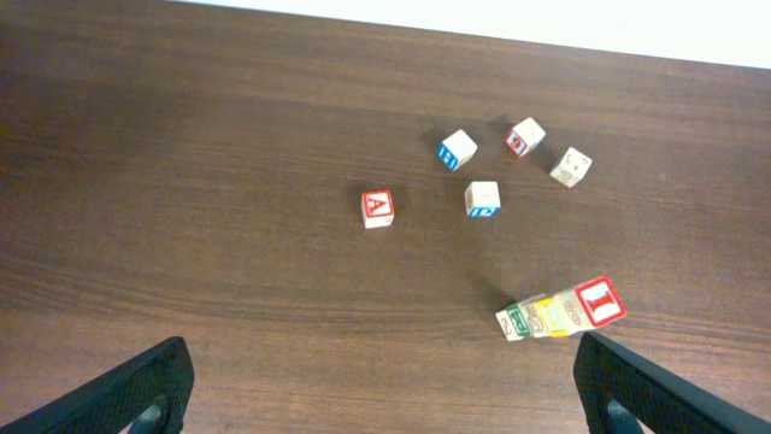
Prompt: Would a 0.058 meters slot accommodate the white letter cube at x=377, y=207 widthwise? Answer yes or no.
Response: yes

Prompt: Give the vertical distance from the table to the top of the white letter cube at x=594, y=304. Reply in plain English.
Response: Measured up from the table, the highest point of the white letter cube at x=594, y=304 is at 0.152 meters.

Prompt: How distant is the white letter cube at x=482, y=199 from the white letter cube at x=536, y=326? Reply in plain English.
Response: The estimated distance from the white letter cube at x=482, y=199 to the white letter cube at x=536, y=326 is 0.149 meters.

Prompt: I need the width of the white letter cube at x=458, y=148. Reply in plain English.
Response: To fit around the white letter cube at x=458, y=148, the fingers should spread 0.039 meters.

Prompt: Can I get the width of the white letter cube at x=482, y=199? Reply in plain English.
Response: The span of the white letter cube at x=482, y=199 from edge to edge is 0.037 meters.

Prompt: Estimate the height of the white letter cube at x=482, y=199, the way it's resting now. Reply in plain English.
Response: The white letter cube at x=482, y=199 stands 0.031 meters high.

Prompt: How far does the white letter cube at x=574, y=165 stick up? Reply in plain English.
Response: The white letter cube at x=574, y=165 rises 0.032 meters from the table.

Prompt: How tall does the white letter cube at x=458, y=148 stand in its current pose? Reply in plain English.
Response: The white letter cube at x=458, y=148 rises 0.031 meters from the table.

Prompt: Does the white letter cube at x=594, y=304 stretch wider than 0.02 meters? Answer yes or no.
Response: yes

